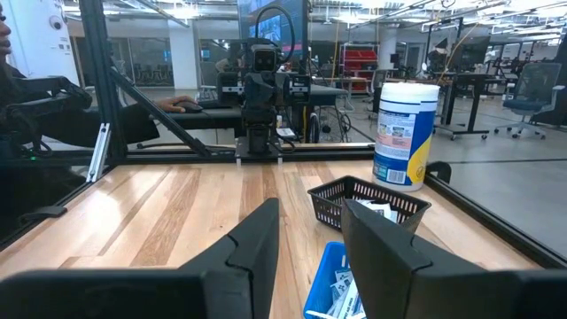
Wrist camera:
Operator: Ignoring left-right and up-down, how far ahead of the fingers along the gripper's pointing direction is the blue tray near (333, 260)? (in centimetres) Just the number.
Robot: 15.1
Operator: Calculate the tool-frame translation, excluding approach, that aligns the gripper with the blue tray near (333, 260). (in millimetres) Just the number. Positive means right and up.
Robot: 41, -150
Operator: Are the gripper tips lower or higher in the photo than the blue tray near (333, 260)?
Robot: higher
